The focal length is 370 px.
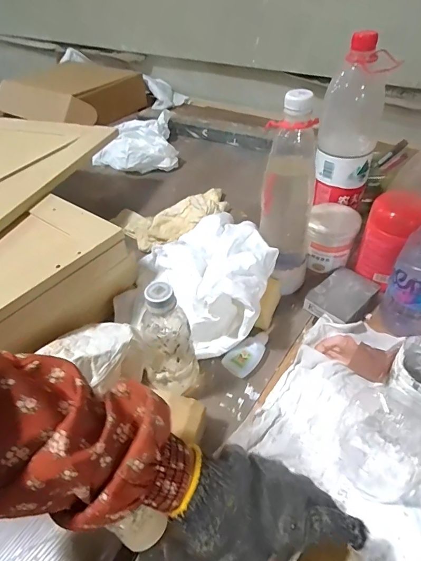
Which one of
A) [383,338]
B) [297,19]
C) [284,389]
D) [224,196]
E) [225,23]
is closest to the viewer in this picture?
[284,389]

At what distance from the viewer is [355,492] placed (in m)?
0.379

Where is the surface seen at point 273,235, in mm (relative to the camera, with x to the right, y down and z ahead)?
(87, -62, 514)

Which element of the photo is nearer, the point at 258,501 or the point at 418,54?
the point at 258,501

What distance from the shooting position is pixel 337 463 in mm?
398

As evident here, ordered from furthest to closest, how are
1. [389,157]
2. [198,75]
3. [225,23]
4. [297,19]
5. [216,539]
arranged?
[225,23] → [198,75] → [297,19] → [389,157] → [216,539]

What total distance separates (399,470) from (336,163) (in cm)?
41.5

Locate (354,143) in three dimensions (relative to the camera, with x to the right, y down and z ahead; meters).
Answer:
(0.210, -0.199, 0.539)

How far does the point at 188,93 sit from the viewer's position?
123.9cm

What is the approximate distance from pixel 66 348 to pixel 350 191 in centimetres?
47.4

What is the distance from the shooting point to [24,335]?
1.465 feet

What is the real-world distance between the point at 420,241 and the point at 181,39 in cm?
167.7

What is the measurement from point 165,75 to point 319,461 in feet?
4.016

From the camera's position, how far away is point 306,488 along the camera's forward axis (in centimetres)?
30.0

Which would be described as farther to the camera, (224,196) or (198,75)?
(198,75)

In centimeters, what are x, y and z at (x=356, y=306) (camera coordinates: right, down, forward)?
(20.6, 3.6, 52.4)

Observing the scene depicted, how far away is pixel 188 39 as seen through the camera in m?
1.726

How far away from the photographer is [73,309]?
19.62 inches

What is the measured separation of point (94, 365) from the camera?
1.411 ft

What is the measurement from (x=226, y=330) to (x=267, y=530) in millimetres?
268

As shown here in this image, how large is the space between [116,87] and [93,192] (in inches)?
16.45

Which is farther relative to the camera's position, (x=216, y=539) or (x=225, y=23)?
(x=225, y=23)

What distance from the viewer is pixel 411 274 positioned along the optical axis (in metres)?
0.446
